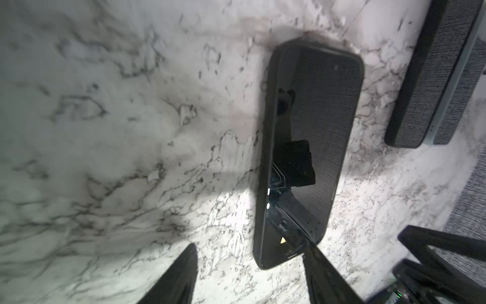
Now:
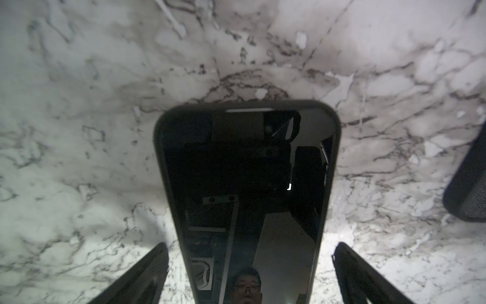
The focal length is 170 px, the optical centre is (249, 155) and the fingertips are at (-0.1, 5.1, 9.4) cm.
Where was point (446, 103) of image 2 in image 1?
[389, 75]
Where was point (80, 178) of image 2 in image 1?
[185, 98]
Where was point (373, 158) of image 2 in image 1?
[362, 105]
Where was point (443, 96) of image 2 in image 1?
[388, 71]
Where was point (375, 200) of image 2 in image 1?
[360, 135]
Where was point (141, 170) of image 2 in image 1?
[239, 97]
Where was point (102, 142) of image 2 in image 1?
[217, 63]
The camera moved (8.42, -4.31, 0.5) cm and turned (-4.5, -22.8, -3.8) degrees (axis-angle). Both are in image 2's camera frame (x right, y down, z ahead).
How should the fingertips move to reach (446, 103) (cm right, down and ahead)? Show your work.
Same point in image 1: (389, 75)
Lens distortion: small
With the camera's turn undone = (389, 75) rotated by (4.5, 22.8, 3.8) degrees = (604, 14)
Shift in x = 604 - 446 = 158 px
Pixels from centre = 604 - 249 = 355 px
Depth = (focal length × move right - pixels from centre × move ahead) / shift = (170 × 8.42 - 355 × 0.5) / 158 = (1431.4 - 177.5) / 158 = 1253.9 / 158 = 7.9 cm
Right of the camera = (x - centre x) × depth / focal length = (446 - 249) × 7.9 / 170 = 9.2 cm
Down from the camera = (y - centre y) × depth / focal length = (103 - 155) × 7.9 / 170 = -2.4 cm
From the fingertips = (right, down, depth) - fingertips = (9.2, -2.4, 7.9) - (-0.1, 5.1, 9.4) = (9.3, -7.5, -1.5) cm
Between the fingers? no
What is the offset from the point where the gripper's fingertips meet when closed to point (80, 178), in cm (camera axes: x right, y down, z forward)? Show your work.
Same point in image 1: (185, 98)
Lens distortion: small
With the camera's turn undone = (185, 98) rotated by (4.5, 22.8, 3.8) degrees = (259, 85)
Shift in x = 259 - 80 = 179 px
Pixels from centre = 259 - 249 = 10 px
Depth = (focal length × move right - pixels from centre × move ahead) / shift = (170 × 8.42 - 10 × 0.5) / 179 = (1431.4 - 5) / 179 = 1426.4 / 179 = 8.0 cm
Right of the camera = (x - centre x) × depth / focal length = (80 - 249) × 8.0 / 170 = -8.0 cm
Down from the camera = (y - centre y) × depth / focal length = (178 - 155) × 8.0 / 170 = 1.1 cm
From the fingertips = (right, down, depth) - fingertips = (-8.0, 1.1, 8.0) - (-0.1, 5.1, 9.4) = (-7.9, -4.0, -1.4) cm
Between the fingers? no
